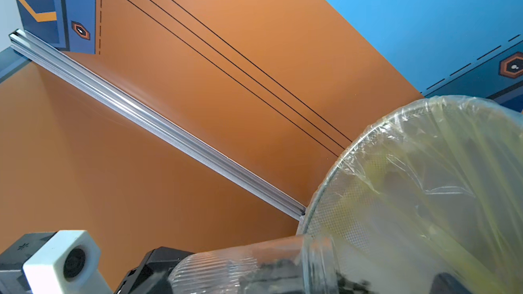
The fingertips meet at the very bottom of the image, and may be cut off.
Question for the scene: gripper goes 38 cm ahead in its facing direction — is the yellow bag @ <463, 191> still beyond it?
No
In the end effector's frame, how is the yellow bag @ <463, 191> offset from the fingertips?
Right 18.0 cm, then down 9.6 cm, then forward 17.8 cm
